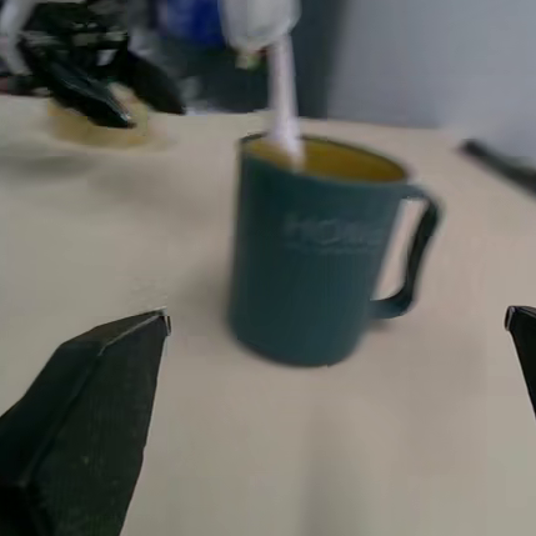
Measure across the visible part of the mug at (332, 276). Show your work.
True size ~ 11.1 cm
Endpoints: (326, 365), (342, 142)
Apparent size = sqrt((342 - 326)**2 + (365 - 142)**2) = 224 px
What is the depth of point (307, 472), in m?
0.188
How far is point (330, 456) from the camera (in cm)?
19.7
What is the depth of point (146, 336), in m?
0.090
